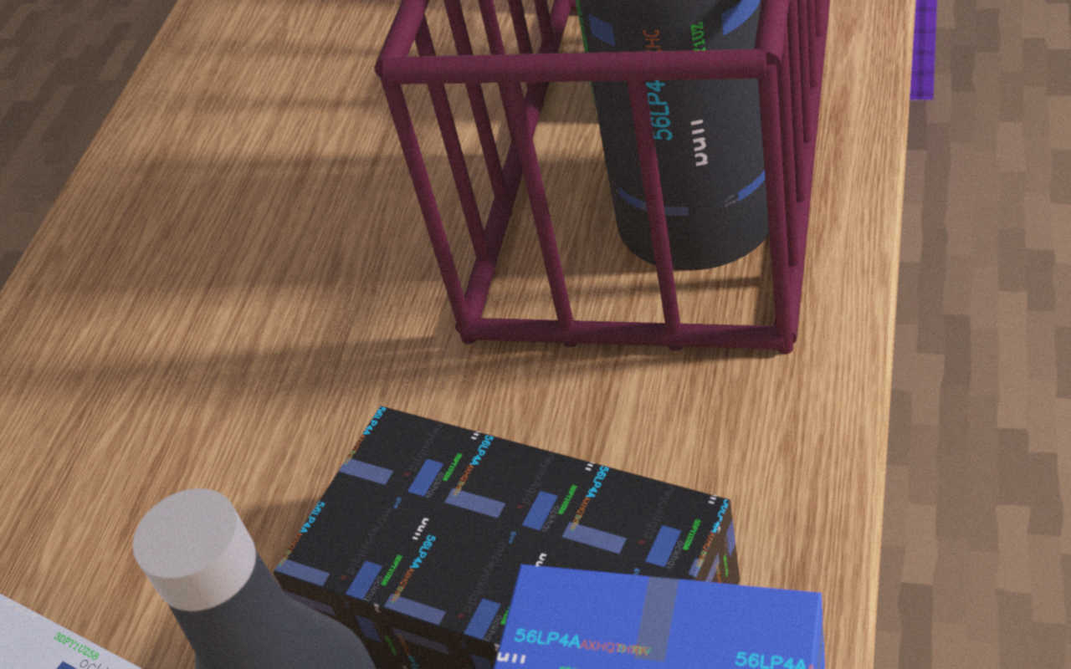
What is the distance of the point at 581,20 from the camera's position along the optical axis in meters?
0.682

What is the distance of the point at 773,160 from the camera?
0.618 metres

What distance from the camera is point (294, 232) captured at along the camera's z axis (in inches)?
32.92

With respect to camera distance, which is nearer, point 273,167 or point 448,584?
point 448,584

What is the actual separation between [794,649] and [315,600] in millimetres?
242

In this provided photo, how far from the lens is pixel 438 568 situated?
0.585 meters

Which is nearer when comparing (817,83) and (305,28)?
(817,83)

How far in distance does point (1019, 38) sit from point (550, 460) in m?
1.395

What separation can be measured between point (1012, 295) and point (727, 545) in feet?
3.365

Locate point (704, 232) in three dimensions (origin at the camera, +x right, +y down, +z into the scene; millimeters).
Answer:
(87, -53, 739)

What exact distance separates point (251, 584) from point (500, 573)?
0.181 m

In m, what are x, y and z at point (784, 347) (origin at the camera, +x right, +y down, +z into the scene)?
(0.122, 0.006, 0.707)

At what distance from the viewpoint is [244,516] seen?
700mm

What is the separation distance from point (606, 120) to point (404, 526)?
235mm

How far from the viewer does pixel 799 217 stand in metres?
0.754

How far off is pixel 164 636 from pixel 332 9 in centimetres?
48.7

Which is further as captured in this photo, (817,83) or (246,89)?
(246,89)

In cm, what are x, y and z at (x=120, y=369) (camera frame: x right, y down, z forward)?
(-22.6, 1.9, 78.4)

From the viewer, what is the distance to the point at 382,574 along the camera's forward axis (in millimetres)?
588

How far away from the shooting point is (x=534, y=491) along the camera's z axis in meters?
0.603

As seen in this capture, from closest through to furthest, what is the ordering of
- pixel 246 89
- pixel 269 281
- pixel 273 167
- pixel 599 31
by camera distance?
pixel 599 31, pixel 269 281, pixel 273 167, pixel 246 89

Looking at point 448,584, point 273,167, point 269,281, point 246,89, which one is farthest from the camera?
point 246,89

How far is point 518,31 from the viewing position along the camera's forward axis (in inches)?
32.74
